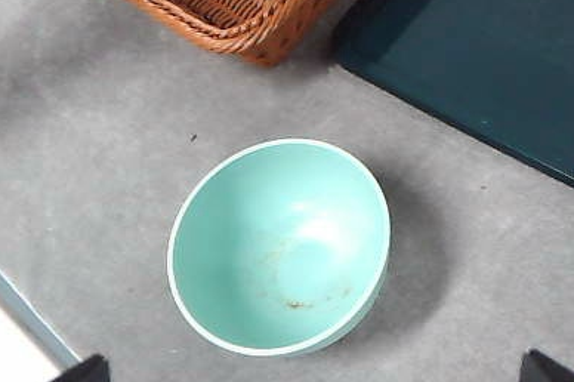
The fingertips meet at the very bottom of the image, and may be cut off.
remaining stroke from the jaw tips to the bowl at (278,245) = 26.1 centimeters
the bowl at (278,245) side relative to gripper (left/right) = left
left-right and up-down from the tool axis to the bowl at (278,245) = left 2.2 centimeters, down 9.0 centimeters
